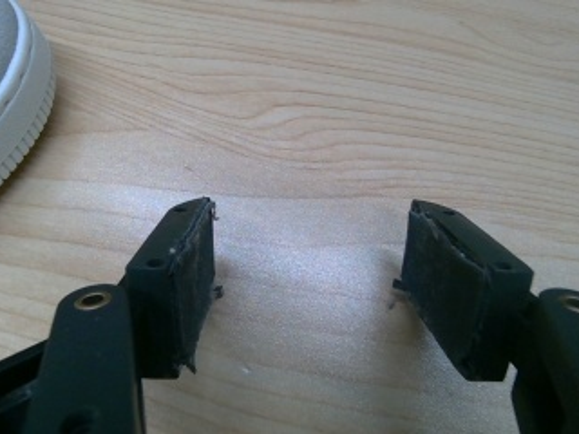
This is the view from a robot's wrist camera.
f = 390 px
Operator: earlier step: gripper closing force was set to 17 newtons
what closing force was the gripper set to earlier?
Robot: 17 newtons
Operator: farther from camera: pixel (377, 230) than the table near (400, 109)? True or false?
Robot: False
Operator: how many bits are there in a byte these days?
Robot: eight bits
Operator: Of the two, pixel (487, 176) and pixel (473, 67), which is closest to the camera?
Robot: Pixel (487, 176)
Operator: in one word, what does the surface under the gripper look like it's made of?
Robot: wood
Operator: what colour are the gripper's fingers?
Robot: black
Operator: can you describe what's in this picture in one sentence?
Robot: an open black two-fingered gripper is held over a light wood-grain surface, with part of a round whitish object with a ridged edge at the top left.
